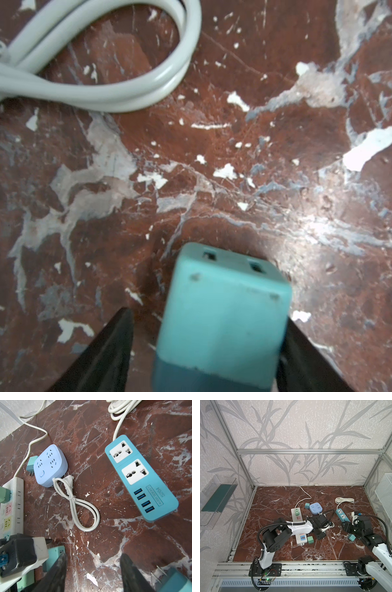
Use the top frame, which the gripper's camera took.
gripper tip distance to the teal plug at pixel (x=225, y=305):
3.1 centimeters
